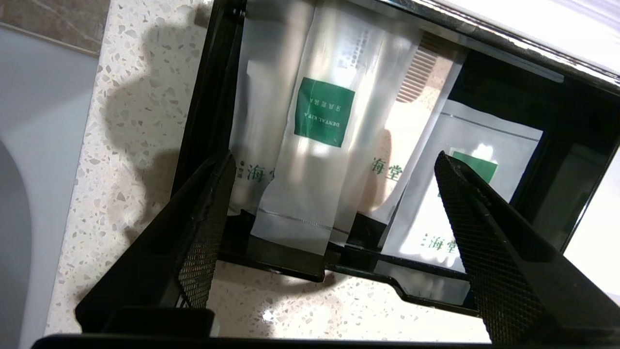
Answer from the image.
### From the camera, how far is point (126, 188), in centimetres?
18.6

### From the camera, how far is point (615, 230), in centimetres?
22.4

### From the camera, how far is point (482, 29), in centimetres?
12.5

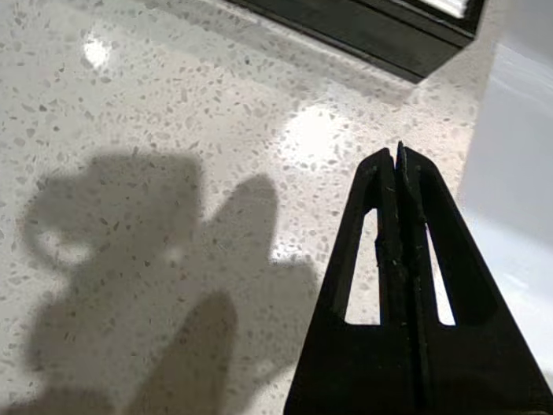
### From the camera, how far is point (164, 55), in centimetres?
27.1

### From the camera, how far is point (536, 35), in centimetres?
41.3

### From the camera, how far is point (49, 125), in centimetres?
26.0

